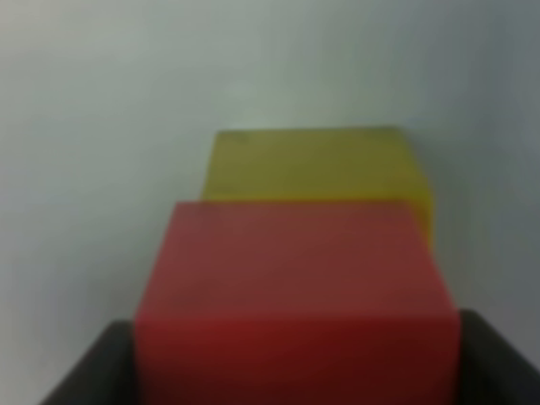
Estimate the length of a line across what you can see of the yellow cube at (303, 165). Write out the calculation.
Actual size ≈ 4.6 cm
Edges: (213, 148), (431, 190)
Size in the image = √((431 - 213)² + (190 - 148)²) = 222 px
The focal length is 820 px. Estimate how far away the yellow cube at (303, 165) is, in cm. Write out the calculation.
Depth = focal length × actual size / size in the image = 820 × 4.6 / 222 = 17.0 cm
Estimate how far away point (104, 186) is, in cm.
17.7
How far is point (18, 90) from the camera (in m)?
0.17
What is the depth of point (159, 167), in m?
0.18
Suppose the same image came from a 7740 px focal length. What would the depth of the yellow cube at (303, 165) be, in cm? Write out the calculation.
Depth = focal length × actual size / size in the image = 7740 × 4.6 / 222 = 160.4 cm
